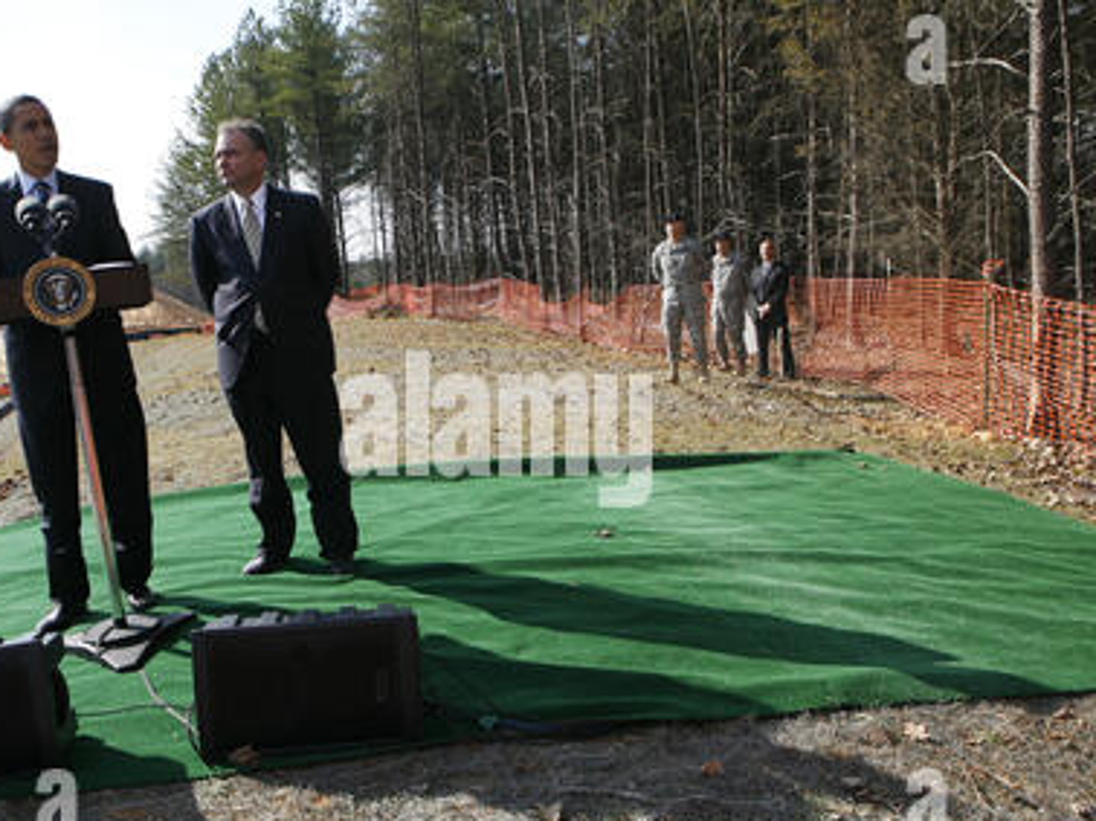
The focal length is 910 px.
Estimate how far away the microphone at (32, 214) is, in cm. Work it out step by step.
Opposite edges: (32, 195), (32, 234)
True size across the view ~ 14.2 cm
Apparent size = 234 - 195 = 39 px
Depth = focal length * true size / apparent size = 910 * 14.2 / 39 = 331.3 cm
